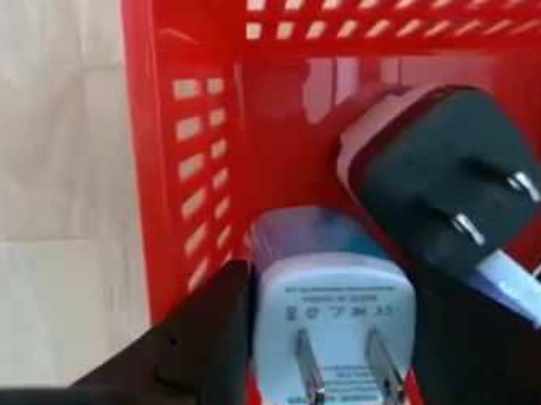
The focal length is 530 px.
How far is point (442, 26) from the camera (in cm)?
11.2
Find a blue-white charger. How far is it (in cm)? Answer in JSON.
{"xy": [325, 314], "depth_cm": 8.9}
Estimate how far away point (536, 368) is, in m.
0.06
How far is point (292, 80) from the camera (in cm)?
13.2
